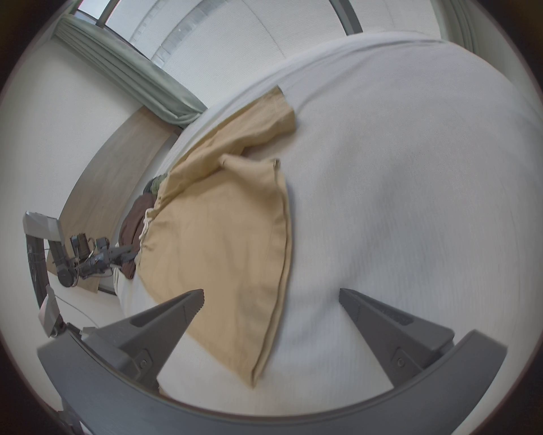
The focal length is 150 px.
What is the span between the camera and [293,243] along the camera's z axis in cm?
11.4

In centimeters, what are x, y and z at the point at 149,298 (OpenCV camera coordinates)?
(-24.7, 16.4, 22.0)

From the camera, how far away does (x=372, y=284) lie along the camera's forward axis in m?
0.071

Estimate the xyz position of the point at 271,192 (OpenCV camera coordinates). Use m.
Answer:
(0.000, -0.024, 0.139)

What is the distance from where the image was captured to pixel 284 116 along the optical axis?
16.5 cm

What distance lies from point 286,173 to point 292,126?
76mm

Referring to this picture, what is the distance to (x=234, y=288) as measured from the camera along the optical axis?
0.416 ft

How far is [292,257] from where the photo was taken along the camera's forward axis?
11.0cm

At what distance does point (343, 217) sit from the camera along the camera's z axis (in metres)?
0.100

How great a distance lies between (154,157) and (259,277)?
1.348m

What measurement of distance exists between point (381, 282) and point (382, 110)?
17.0 cm

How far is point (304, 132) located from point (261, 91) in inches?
15.04

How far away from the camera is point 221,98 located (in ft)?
3.147

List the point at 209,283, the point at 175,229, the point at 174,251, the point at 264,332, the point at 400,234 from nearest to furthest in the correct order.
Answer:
the point at 400,234 → the point at 264,332 → the point at 209,283 → the point at 174,251 → the point at 175,229

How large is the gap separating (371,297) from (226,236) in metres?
0.148

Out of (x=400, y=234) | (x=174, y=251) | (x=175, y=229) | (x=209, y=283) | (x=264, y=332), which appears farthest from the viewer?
(x=175, y=229)

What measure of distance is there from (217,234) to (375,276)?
0.165 meters

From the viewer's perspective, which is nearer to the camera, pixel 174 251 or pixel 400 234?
pixel 400 234

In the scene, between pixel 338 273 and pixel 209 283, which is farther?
pixel 209 283

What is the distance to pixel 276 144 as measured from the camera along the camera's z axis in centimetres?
18.7

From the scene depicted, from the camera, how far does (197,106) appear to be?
1002 millimetres

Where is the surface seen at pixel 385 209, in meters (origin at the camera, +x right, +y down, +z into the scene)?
(0.078, -0.005, 0.084)
